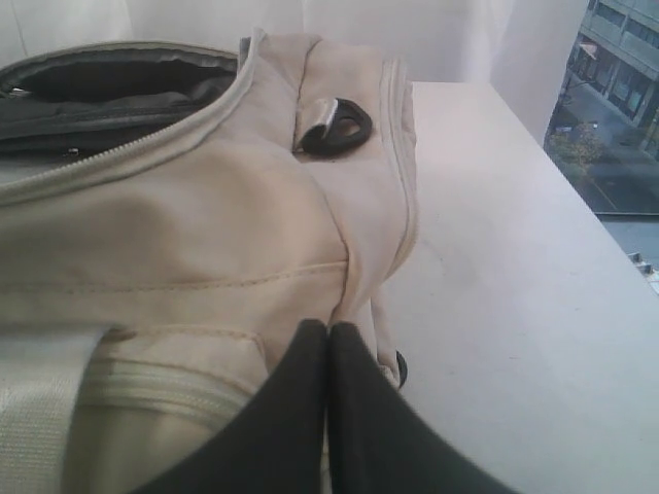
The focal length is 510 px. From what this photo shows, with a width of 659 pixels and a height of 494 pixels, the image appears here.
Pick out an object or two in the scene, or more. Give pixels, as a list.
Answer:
- window (618, 103)

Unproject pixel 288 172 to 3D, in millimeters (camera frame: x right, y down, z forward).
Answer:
(-14, -18, 172)

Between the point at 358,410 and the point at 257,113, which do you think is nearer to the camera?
the point at 358,410

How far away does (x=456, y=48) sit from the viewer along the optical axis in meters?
0.761

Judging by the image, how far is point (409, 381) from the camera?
0.302m

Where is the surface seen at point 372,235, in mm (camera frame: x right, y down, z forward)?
(15, 4, 175)

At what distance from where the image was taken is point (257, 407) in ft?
0.261

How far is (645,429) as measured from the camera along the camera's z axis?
28.0cm

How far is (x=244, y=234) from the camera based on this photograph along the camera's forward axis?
16.6 centimetres

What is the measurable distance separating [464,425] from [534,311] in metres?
0.111

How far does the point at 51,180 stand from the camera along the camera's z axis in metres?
0.152

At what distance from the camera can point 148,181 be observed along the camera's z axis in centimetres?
16.6

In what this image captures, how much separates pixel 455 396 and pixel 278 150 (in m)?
0.191

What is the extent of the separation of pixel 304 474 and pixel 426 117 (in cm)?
58.6

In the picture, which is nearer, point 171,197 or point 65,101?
point 171,197

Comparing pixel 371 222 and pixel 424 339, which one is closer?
pixel 371 222

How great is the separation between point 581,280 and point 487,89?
0.389 m

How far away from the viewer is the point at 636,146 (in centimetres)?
205.0
